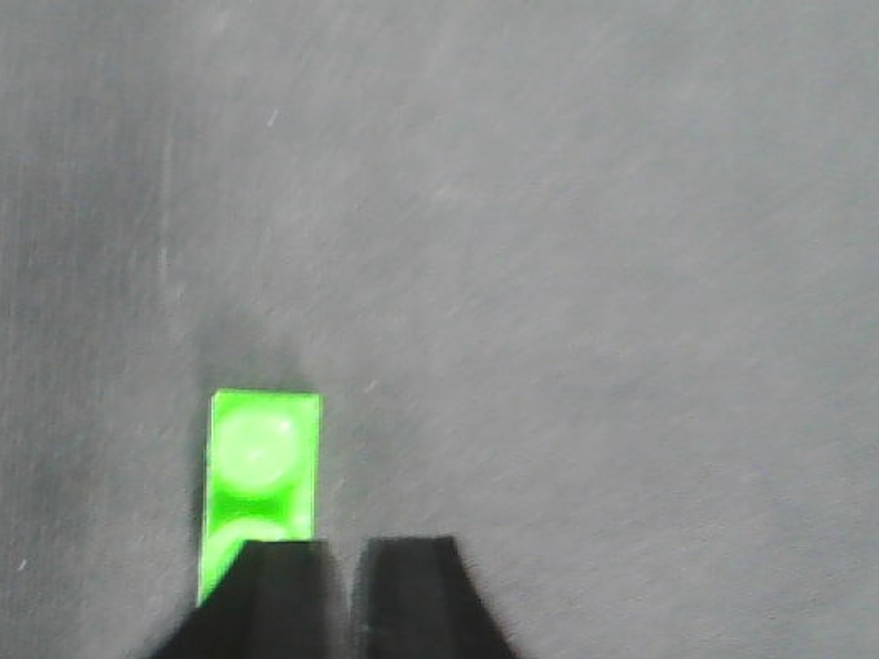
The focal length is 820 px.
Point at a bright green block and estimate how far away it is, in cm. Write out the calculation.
Location: (261, 430)
Opposite edges: (206, 493), (313, 500)
Apparent size = sqrt((313 - 206)^2 + (500 - 493)^2) = 107 px
Actual size: about 3.0 cm
Depth = focal length * actual size / apparent size = 820 * 3.0 / 107 = 23.0 cm
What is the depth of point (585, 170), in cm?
27.9
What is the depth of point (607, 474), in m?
0.274
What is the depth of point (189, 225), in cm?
27.7
